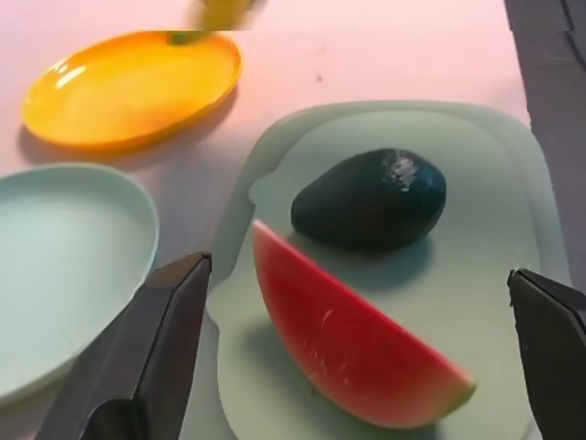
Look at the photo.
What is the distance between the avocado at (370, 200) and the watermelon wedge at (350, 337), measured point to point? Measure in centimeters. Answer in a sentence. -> My estimate is 10.0 centimetres.
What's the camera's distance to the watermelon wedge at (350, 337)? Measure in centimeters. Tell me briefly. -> 22.3 centimetres, roughly.
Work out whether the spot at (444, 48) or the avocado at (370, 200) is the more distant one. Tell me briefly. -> The spot at (444, 48), I'd say.
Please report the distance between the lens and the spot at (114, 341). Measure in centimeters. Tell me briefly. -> Approximately 9.0 centimetres.
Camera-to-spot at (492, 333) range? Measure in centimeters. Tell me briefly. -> About 27.0 centimetres.
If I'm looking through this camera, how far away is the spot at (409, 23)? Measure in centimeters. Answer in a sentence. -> The camera is 55.6 centimetres from the spot at (409, 23).
